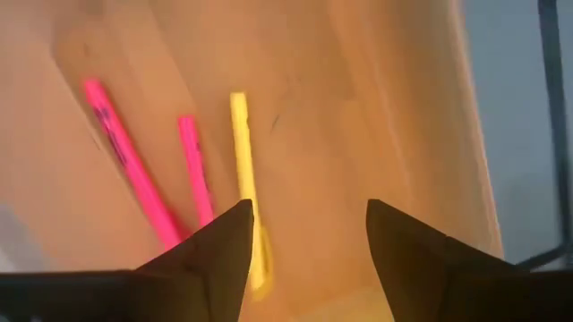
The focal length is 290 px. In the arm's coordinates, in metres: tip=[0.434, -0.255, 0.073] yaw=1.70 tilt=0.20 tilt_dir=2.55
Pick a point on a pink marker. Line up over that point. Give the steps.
Pink marker: pixel (154, 207)
Going straight down, the gripper lands at: (283, 165)
Offset right in the picture ~ -0.079 m
Offset up in the picture ~ -0.021 m
Picture right, in the arm's axes = (cos(yaw), sin(yaw)) = (cos(1.70), sin(1.70)) = (-0.129, 0.992)
Picture up, in the arm's axes = (-sin(yaw), cos(yaw)) = (-0.992, -0.129)
Move = offset right * picture right + offset up * picture up = -0.079 * (-0.129, 0.992) + (-0.021) * (-0.992, -0.129) = (0.031, -0.076) m
Goal = tip + move = (0.434, -0.255) + (0.031, -0.076) = (0.465, -0.331) m
Distance to move = sqrt(0.031**2 + (-0.076)**2) = 0.082 m
Lined up before moving (within 0.02 m)? 0.082 >= 0.02, so no
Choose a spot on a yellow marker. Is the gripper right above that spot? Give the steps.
Yellow marker: pixel (260, 271)
Going straight down, the gripper lands at: (283, 165)
Offset right in the picture ~ -0.016 m
Offset up in the picture ~ -0.070 m
Picture right, in the arm's axes = (cos(yaw), sin(yaw)) = (cos(1.70), sin(1.70)) = (-0.129, 0.992)
Picture up, in the arm's axes = (-sin(yaw), cos(yaw)) = (-0.992, -0.129)
Move = offset right * picture right + offset up * picture up = -0.016 * (-0.129, 0.992) + (-0.070) * (-0.992, -0.129) = (0.072, -0.007) m
Goal = tip + move = (0.434, -0.255) + (0.072, -0.007) = (0.506, -0.262) m
Distance to move = sqrt(0.072**2 + (-0.007)**2) = 0.072 m
Lined up (within 0.02 m)? 0.072 >= 0.02, so no
